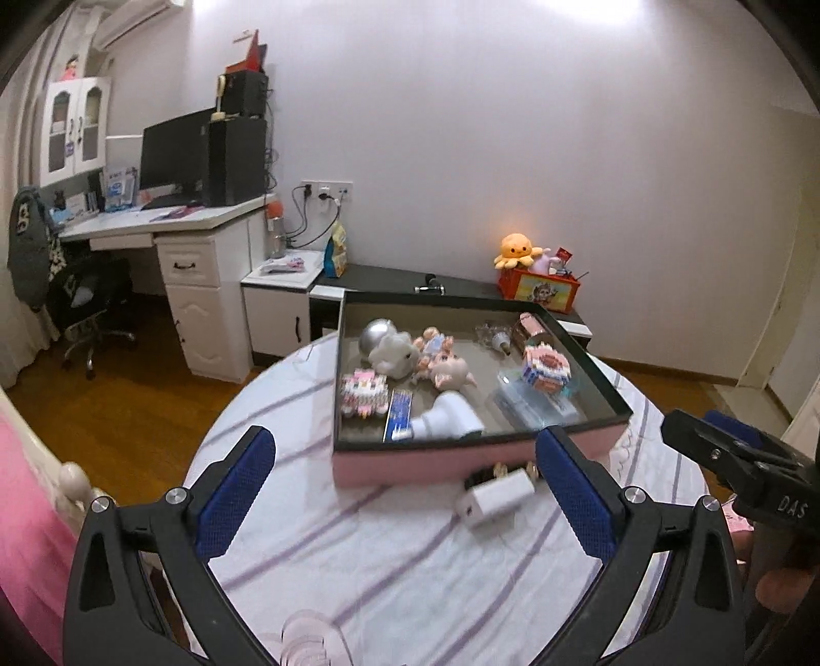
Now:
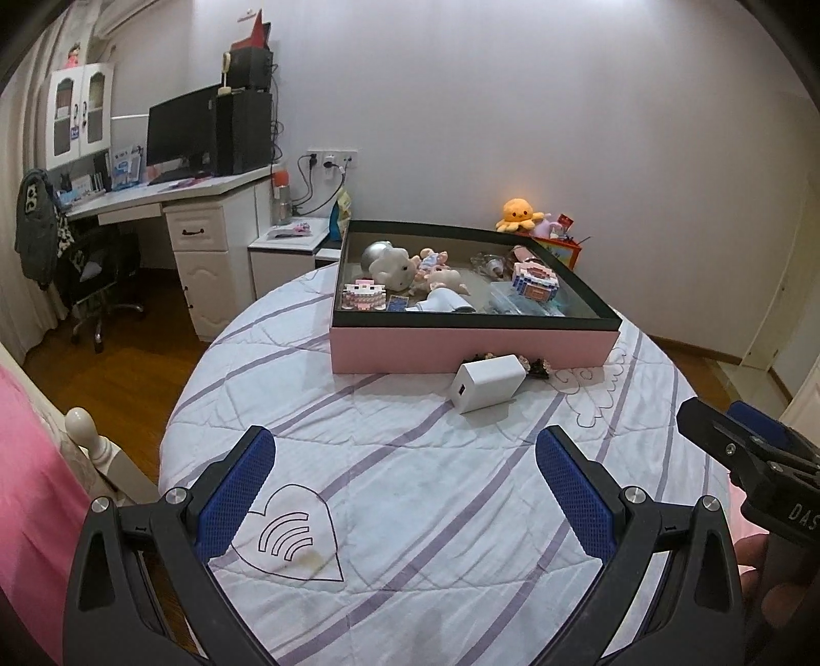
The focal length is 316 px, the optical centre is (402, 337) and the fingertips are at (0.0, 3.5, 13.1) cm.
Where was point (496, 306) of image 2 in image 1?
[504, 395]
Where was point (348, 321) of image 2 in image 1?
[350, 447]
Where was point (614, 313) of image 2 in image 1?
[625, 405]
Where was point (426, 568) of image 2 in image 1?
out of view
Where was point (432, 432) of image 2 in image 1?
[438, 553]
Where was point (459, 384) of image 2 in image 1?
[467, 505]
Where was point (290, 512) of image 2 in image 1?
[306, 636]
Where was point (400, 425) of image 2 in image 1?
[407, 549]
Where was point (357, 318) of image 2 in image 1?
[361, 445]
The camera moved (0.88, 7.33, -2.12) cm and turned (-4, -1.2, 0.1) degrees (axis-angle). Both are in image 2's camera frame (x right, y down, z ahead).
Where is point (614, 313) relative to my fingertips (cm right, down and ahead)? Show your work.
In image 1: (625, 405)
Lens distortion: too large to triangulate
Estimated depth ≈ 27.3 cm
Right of the camera ≈ 21.9 cm
Down from the camera ≈ -2.5 cm
From the fingertips = (right, down, depth) - fingertips = (21.9, -2.5, 27.3) - (0.0, 3.5, 13.1) = (21.9, -6.0, 14.2) cm
Would the fingertips close on that exact spot? no
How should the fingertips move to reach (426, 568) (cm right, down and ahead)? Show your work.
In image 1: out of view, so can't triangulate
Estimated depth ≈ 13.5 cm
Right of the camera ≈ 1.3 cm
Down from the camera ≈ 12.3 cm
From the fingertips = (right, down, depth) - fingertips = (1.3, 12.3, 13.5) - (0.0, 3.5, 13.1) = (1.3, 8.8, 0.4) cm
Would the fingertips close on that exact spot? no
